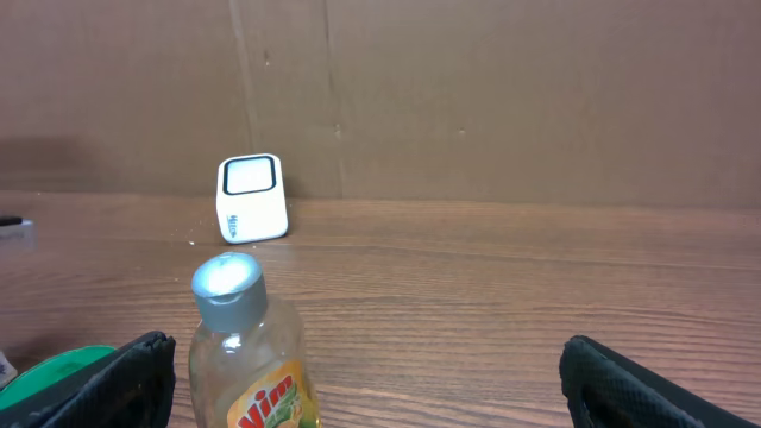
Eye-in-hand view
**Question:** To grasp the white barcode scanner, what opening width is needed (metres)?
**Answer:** 0.086 m

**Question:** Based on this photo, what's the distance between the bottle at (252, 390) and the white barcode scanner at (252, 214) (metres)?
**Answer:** 0.358 m

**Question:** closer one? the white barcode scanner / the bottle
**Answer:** The bottle

